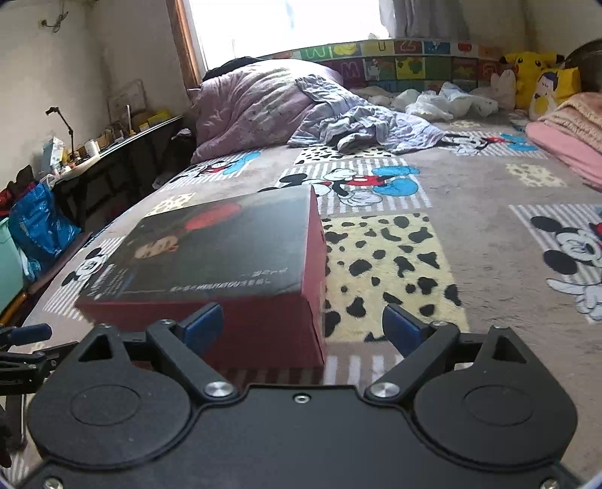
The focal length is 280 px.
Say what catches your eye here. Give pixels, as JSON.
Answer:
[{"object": "blue bag", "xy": [37, 226]}]

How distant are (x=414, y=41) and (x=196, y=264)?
1562 mm

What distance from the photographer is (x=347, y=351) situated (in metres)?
0.270

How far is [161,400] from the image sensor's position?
4.8 cm

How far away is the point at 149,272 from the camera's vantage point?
10.43 inches

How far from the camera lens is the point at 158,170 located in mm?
1814

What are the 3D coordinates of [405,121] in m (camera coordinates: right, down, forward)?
(0.367, -0.432, 0.881)

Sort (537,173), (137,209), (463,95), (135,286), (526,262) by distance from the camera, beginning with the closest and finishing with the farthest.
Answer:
(135,286)
(526,262)
(537,173)
(137,209)
(463,95)

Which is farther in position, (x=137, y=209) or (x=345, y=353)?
(x=137, y=209)

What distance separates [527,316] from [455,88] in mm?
1253

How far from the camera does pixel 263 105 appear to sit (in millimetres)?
1030

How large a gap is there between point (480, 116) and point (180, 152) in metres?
1.597

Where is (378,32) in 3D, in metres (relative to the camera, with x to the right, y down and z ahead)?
(0.415, -1.143, 1.164)

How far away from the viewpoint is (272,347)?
0.771ft

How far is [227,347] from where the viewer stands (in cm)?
23.6

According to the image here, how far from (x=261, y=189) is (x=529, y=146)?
0.865 meters

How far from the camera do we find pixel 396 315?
11.1 cm

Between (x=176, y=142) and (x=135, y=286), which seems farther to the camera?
(x=176, y=142)
